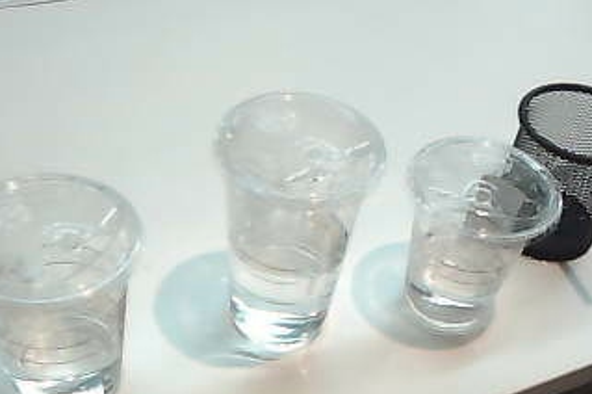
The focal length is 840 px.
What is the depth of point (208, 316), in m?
0.57
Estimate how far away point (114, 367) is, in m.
0.49
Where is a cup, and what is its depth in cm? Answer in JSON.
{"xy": [43, 248], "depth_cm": 42.8}
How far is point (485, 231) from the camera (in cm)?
50.8
